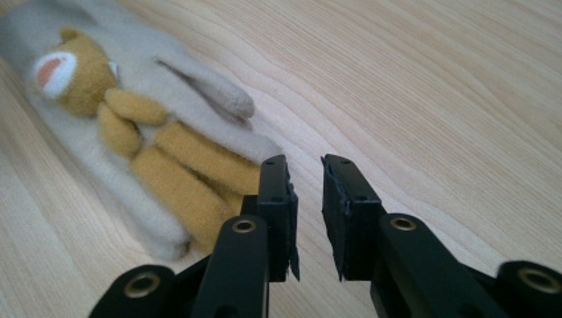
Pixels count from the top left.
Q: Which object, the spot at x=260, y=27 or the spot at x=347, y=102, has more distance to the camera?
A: spot at x=260, y=27
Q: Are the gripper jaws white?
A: No, the gripper jaws are black.
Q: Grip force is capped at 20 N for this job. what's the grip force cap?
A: The grip force cap is 20 N.
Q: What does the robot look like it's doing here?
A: It seems to be moving in with an open gripper to handle the soft fabric item on the surface.
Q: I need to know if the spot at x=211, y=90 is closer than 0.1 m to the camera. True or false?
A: False
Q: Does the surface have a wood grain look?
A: Yes, it has a light wood grain pattern.
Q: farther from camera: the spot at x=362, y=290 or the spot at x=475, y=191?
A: spot at x=475, y=191
